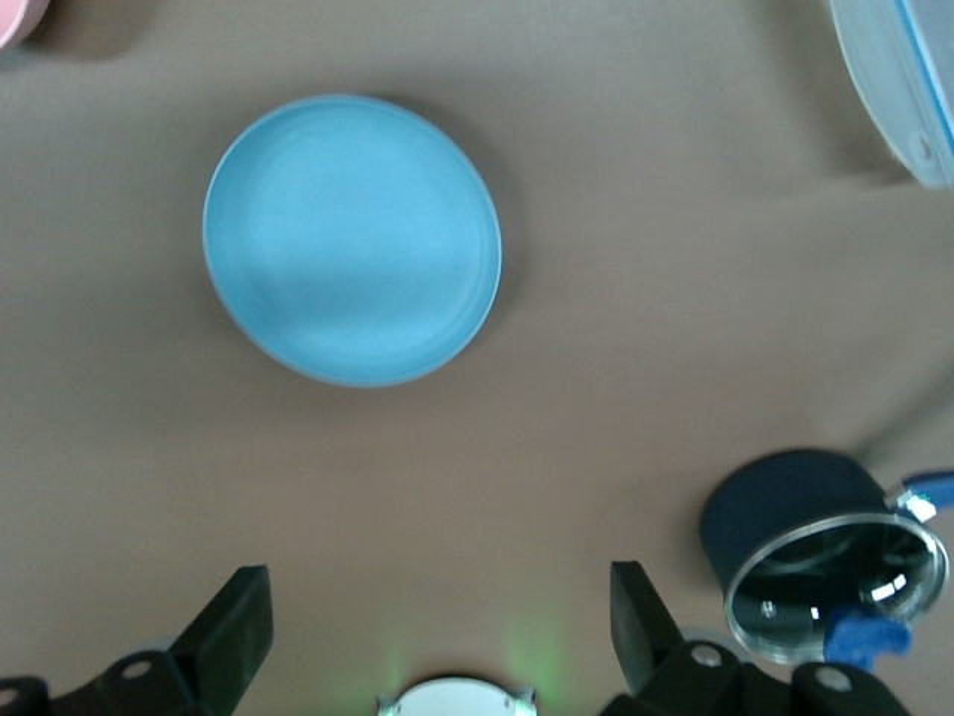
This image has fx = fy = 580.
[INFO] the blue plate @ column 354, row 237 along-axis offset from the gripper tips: 0.255 meters
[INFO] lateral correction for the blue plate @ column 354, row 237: Left
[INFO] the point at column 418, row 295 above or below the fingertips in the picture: Above
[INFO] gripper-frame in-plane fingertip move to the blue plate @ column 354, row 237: Left by 0.075 meters, then up by 0.117 meters
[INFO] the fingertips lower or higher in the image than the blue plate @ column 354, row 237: Lower
